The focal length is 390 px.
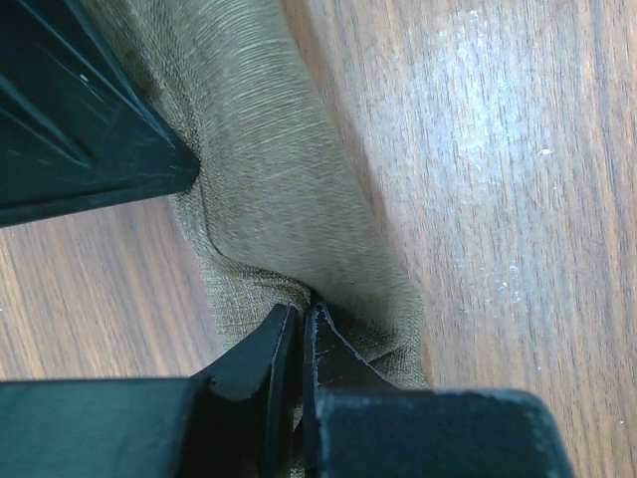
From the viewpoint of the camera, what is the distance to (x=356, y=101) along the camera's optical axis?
14.3 cm

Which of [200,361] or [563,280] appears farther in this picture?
[200,361]

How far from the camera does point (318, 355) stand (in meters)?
0.090

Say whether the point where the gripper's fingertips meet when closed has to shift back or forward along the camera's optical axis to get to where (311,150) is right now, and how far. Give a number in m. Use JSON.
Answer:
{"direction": "back", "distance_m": 0.021}

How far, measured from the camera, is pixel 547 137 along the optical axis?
0.134 meters

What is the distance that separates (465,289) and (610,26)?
3.92 inches

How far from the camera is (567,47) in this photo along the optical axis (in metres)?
0.129

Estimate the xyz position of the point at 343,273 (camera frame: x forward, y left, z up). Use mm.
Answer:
(134, -7, -11)

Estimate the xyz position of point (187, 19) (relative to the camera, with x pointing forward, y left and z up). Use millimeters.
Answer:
(129, 46, 75)

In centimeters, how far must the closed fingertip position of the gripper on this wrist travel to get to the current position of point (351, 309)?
2.1

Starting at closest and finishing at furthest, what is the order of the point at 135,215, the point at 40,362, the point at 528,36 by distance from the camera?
the point at 528,36
the point at 135,215
the point at 40,362

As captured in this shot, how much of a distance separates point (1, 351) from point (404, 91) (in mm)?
225

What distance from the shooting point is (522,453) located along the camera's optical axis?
0.100 ft

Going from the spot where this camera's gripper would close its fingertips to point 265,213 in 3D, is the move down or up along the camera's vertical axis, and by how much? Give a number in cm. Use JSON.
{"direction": "up", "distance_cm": 3.4}

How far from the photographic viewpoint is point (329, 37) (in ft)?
0.465

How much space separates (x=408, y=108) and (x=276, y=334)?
0.305 feet

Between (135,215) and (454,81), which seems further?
(135,215)

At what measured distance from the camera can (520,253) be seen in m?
0.141

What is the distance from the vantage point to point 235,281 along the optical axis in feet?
0.482

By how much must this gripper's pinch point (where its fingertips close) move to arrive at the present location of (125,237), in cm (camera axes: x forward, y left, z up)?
(2.1, 7.9, 2.6)

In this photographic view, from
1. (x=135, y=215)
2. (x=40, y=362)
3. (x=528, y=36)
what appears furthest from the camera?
(x=40, y=362)

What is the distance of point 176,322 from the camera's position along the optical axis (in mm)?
171

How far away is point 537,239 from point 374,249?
6.1 cm

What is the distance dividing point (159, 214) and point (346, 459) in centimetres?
15.5

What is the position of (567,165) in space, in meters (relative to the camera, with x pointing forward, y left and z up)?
(0.134, -0.085, 0.027)

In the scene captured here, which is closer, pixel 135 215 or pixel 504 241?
pixel 504 241

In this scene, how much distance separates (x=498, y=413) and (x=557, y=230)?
0.418 feet
